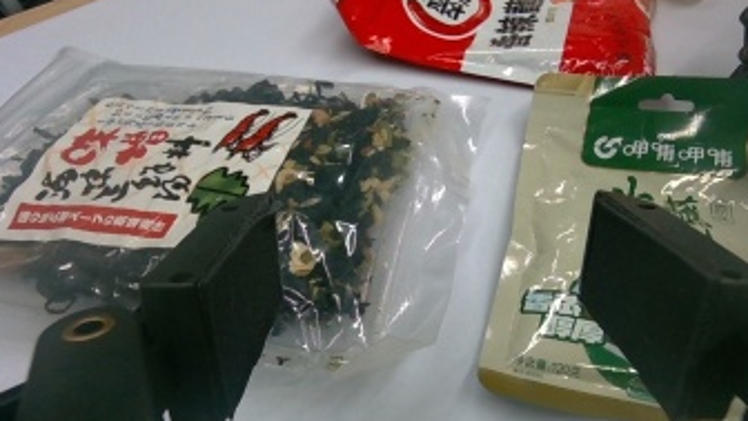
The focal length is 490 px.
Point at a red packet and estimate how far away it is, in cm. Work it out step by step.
Location: (499, 18)
Edge pixels: (350, 32), (648, 32)
Apparent span = 648 - 350 = 298 px
True span ≈ 18.5 cm
Depth = focal length * true span / apparent span = 490 * 18.5 / 298 = 30.4 cm
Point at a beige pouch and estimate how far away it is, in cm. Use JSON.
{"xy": [666, 190], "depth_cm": 23.4}
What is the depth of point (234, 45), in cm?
32.6
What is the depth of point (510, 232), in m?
0.223
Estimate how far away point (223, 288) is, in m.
0.079
